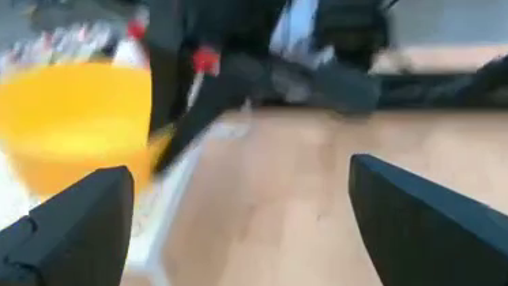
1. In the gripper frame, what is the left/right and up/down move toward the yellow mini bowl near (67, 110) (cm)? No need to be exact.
left 10, down 6
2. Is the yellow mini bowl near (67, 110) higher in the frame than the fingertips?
yes
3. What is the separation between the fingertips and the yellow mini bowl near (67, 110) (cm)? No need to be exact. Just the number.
22
